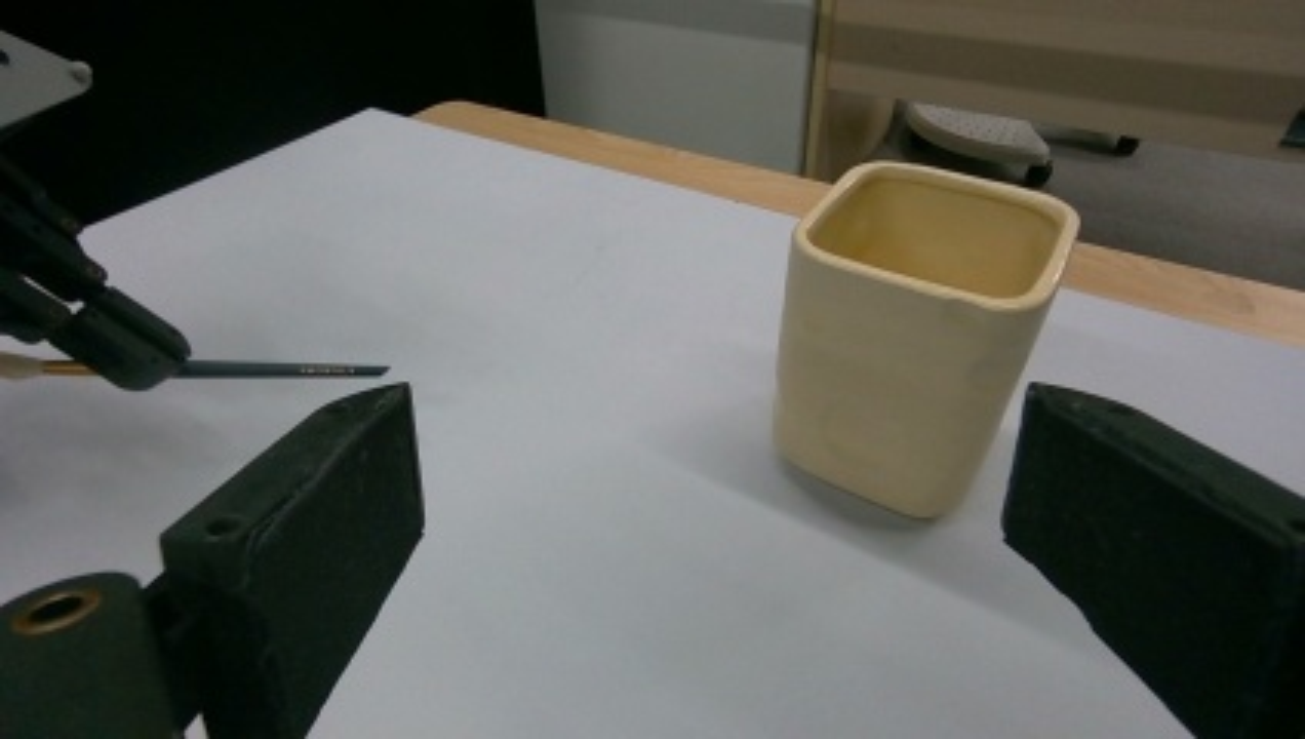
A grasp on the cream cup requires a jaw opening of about 0.079 metres.
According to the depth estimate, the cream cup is 0.204 metres from the camera.
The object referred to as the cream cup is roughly 0.130 metres long.
